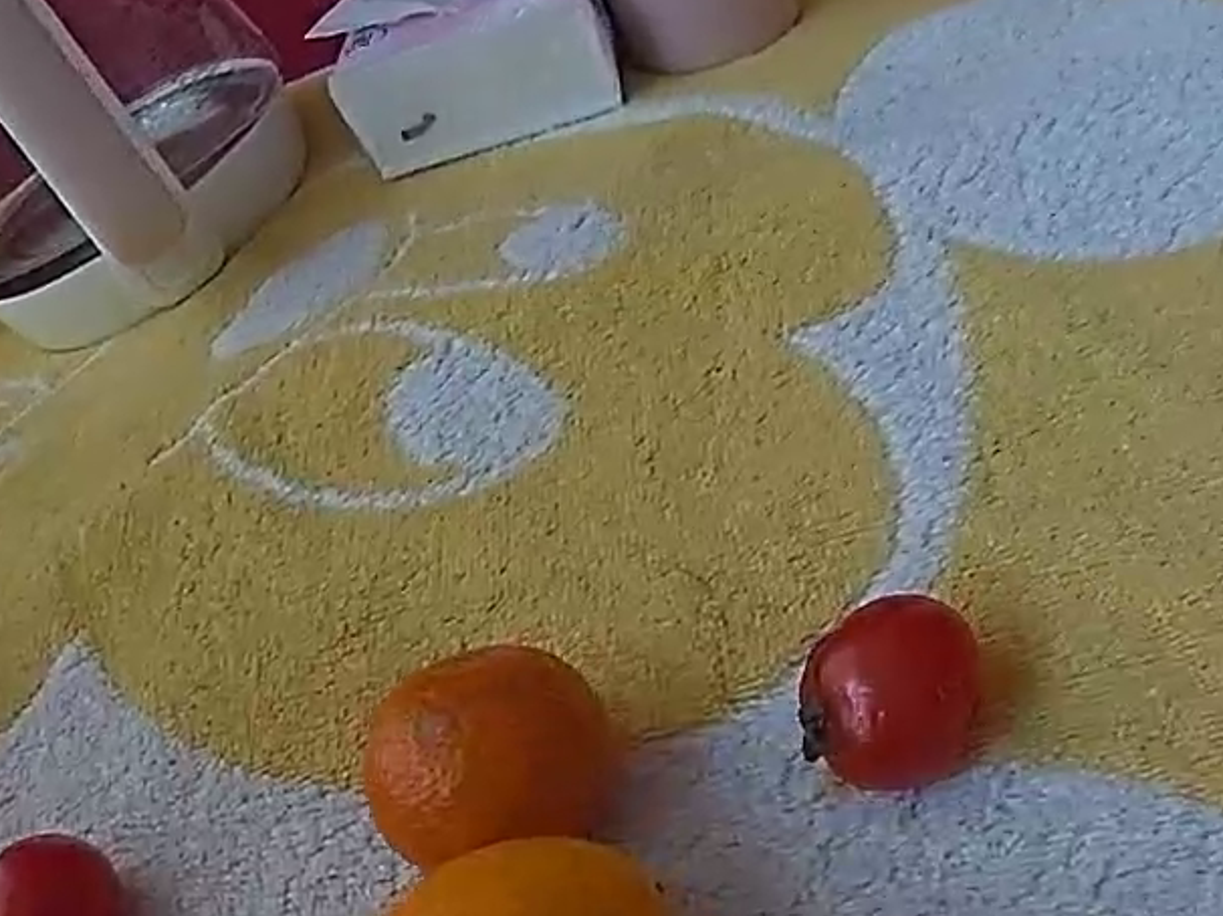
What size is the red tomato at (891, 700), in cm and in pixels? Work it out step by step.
Real size ~ 2.8 cm
Endpoints: (891, 596), (891, 789)
Apparent size = 789 - 596 = 193 px
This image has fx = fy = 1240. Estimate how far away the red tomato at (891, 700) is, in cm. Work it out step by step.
Depth = focal length * real size / apparent size = 1240 * 2.8 / 193 = 18.0 cm
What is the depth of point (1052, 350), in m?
0.225
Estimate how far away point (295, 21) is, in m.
0.761
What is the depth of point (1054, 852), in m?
0.162
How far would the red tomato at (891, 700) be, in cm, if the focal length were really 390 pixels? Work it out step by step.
Depth = focal length * real size / apparent size = 390 * 2.8 / 193 = 5.7 cm
